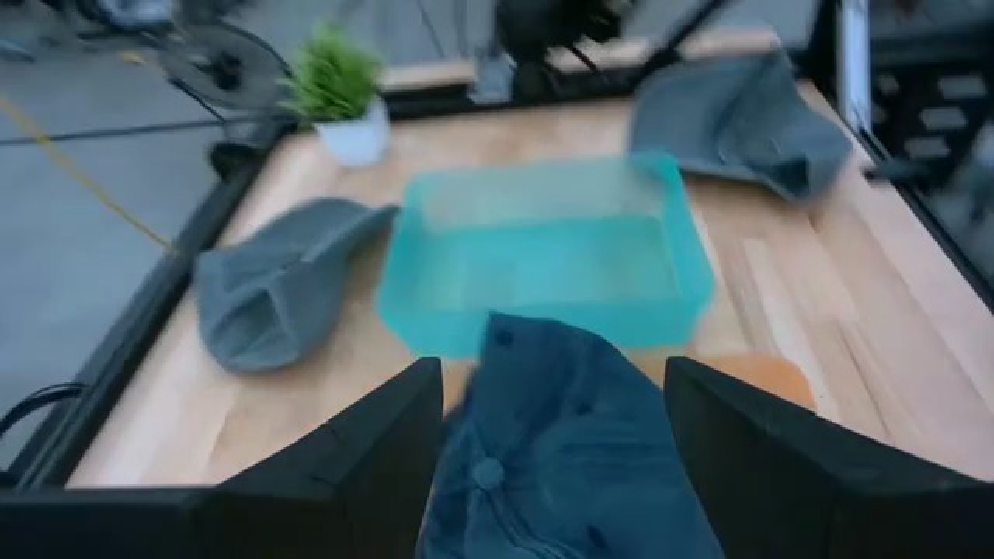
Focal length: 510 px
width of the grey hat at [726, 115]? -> 8.9 inches
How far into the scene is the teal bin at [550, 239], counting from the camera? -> 19.9 inches
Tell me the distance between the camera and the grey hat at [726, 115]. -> 22.2 inches
